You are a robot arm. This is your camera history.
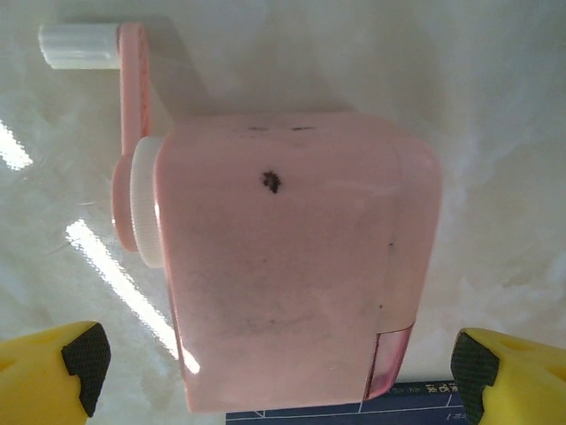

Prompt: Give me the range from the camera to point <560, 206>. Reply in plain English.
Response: That's 14.4 centimeters.

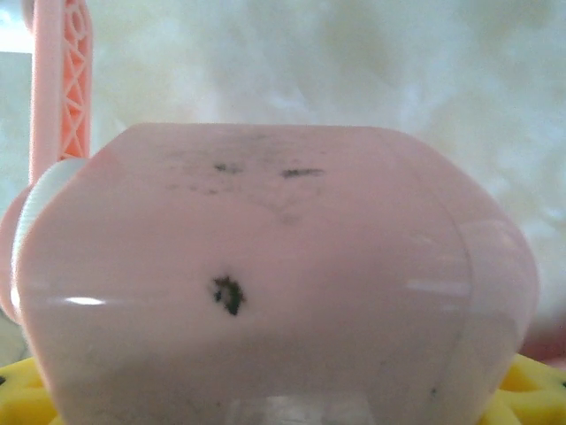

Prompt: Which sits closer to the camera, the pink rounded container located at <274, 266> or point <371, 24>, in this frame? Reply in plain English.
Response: I'd say the pink rounded container located at <274, 266>.

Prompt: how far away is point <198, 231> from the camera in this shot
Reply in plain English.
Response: Looks like 4.1 centimeters.

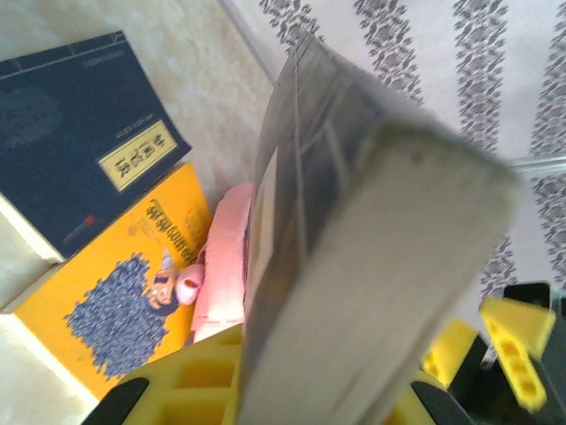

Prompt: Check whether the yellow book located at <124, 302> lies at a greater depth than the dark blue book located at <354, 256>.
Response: Yes

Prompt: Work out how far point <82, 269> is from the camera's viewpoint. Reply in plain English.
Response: It's roughly 25.6 centimeters from the lens.

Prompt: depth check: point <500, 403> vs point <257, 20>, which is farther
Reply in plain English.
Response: Point <257, 20> is the farther one.

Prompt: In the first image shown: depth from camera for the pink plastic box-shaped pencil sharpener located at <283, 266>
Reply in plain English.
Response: The depth is 7.5 centimeters.

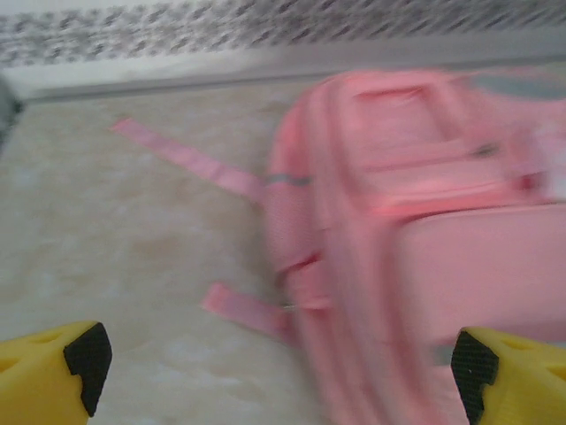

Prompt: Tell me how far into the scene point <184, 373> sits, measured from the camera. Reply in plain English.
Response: The depth is 28.4 centimeters.

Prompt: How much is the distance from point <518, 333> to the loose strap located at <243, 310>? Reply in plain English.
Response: Roughly 20.8 centimeters.

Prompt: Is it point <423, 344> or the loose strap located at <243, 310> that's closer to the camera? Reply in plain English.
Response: Point <423, 344> is the nearer one.

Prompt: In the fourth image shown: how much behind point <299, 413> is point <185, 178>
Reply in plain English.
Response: Estimated 14.7 centimeters.

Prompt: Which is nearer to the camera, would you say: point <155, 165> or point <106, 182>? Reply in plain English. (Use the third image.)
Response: It looks like point <106, 182> is nearer.

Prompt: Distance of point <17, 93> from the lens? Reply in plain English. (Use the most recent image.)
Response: Estimated at 53.0 centimeters.

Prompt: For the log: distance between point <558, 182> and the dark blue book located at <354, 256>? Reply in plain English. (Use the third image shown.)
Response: My estimate is 96.8 centimeters.

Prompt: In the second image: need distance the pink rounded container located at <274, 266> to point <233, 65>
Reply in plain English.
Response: I get 12.3 centimeters.

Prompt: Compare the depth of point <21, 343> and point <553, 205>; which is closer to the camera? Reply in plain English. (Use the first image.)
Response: Point <21, 343>, it seems.

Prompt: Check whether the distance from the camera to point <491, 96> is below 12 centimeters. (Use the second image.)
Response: No

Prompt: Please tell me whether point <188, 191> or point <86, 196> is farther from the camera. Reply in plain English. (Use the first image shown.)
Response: Looks like point <86, 196>.

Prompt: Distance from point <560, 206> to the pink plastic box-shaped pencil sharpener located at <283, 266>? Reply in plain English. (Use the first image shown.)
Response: Approximately 13.8 centimeters.

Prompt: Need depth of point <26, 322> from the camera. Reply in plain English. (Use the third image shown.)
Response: 22.0 centimeters from the camera.

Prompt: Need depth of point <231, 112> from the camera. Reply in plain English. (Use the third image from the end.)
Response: The depth is 14.9 centimeters.

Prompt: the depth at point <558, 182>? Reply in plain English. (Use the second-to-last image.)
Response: Depth: 78.0 centimeters.

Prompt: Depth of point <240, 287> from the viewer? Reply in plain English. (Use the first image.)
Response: Somewhere near 7.7 centimeters.

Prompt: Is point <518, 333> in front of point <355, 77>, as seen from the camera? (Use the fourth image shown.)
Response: Yes

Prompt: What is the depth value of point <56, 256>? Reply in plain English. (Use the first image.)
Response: 12.9 centimeters or so.

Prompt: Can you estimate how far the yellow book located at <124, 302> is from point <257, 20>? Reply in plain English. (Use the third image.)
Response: Close to 48.3 centimeters.

